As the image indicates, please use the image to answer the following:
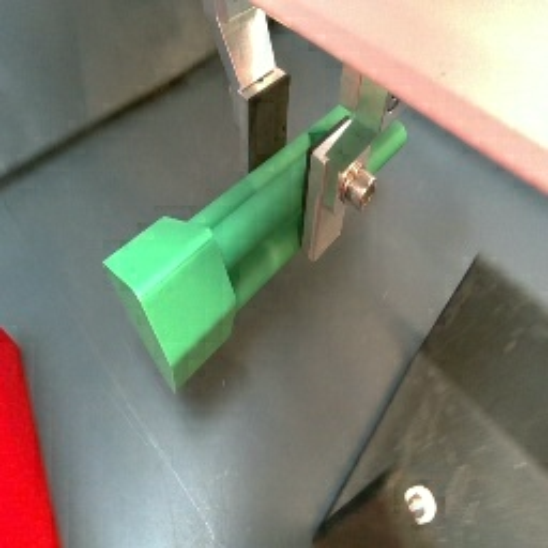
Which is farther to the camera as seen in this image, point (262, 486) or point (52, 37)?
point (52, 37)

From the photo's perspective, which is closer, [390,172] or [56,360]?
[56,360]

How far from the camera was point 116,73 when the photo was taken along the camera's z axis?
21.2 cm

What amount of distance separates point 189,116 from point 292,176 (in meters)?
0.120

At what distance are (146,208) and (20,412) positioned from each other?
0.314ft

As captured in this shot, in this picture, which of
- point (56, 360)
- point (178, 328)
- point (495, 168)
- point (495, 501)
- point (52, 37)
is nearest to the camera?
point (178, 328)

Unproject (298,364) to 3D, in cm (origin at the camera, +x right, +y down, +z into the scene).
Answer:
(1.4, 3.0, 15.3)

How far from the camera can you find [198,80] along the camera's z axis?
246mm

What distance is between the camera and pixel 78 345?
0.150 m

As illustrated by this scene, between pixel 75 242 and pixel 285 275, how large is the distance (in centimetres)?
11.1

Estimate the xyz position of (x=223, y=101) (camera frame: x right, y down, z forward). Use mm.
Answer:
(-31, -93, 237)

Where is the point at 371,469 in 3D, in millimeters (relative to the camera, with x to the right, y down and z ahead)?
(40, 56, 128)

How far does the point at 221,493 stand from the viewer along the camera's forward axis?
12.8cm

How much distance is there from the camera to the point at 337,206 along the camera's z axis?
129 mm

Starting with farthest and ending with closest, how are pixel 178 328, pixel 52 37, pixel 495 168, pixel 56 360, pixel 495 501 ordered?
pixel 495 168, pixel 52 37, pixel 56 360, pixel 495 501, pixel 178 328

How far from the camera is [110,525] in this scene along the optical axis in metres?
0.121

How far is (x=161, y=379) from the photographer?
146mm

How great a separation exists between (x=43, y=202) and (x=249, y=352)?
0.440 ft

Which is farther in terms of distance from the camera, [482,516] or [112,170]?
[112,170]

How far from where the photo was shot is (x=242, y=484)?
129 mm

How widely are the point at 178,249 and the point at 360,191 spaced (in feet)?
0.211

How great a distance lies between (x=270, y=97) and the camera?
14.8 centimetres

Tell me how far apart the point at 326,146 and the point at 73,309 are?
128 mm
